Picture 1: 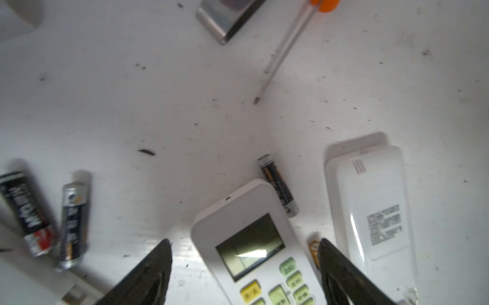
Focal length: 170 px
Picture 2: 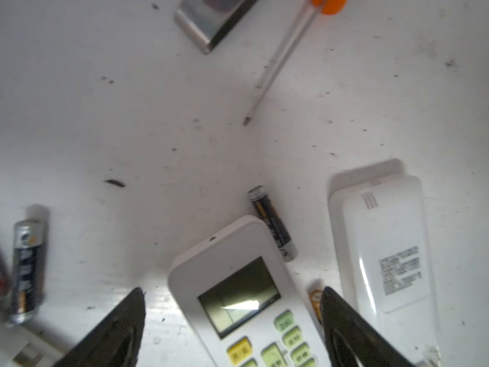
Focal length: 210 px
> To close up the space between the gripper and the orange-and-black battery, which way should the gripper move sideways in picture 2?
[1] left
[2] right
1
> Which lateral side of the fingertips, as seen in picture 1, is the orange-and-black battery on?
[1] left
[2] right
1
